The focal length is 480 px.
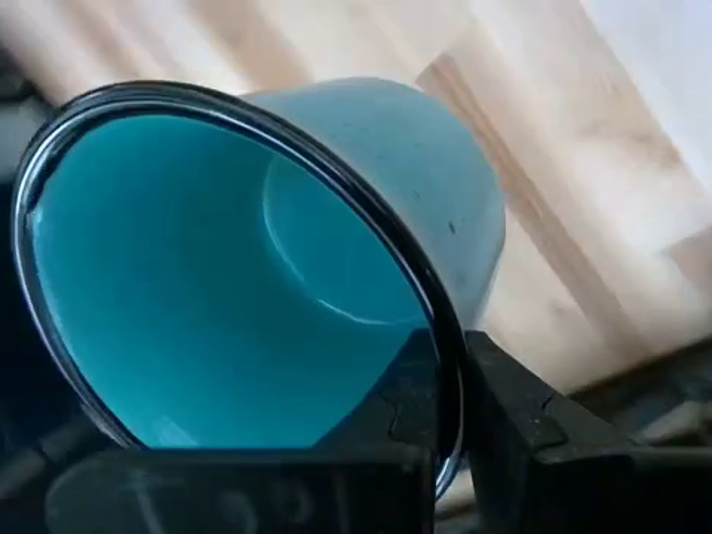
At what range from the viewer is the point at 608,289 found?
0.265 meters

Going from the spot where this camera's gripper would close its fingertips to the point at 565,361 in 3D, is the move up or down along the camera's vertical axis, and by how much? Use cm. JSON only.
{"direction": "down", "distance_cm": 4.1}

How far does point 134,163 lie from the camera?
132 mm

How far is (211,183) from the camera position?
15.6cm

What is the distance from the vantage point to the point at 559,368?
29.7 centimetres

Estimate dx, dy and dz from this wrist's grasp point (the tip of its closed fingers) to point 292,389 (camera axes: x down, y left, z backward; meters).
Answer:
(0.021, 0.041, -0.053)

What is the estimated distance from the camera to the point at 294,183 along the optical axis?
169 mm

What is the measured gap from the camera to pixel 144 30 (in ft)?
1.176

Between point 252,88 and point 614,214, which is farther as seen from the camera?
point 252,88

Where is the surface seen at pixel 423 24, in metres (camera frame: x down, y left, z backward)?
(-0.135, -0.038, -0.264)

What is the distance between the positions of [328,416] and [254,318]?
0.043 m

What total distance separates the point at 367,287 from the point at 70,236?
90mm

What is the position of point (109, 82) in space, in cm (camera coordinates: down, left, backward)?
(-14.4, 19.2, -39.3)

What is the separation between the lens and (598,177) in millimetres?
248

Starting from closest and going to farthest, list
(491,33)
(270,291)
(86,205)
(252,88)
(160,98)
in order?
(160,98) < (86,205) < (270,291) < (491,33) < (252,88)

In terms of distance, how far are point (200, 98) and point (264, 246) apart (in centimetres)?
8.7

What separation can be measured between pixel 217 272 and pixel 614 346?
23.4 centimetres

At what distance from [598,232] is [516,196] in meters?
0.050

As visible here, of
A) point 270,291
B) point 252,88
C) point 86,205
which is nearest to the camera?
point 86,205

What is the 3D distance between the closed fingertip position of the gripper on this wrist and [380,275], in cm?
6.6

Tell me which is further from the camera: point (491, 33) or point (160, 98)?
point (491, 33)

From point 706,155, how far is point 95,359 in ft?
0.887

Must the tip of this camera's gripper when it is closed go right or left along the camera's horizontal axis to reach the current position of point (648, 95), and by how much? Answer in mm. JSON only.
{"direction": "right", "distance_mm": 124}

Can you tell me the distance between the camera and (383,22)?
0.274 meters

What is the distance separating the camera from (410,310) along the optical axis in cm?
17.1

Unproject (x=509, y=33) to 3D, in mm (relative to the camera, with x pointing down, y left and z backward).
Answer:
(-123, -81, -245)

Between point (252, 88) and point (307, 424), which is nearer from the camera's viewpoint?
point (307, 424)
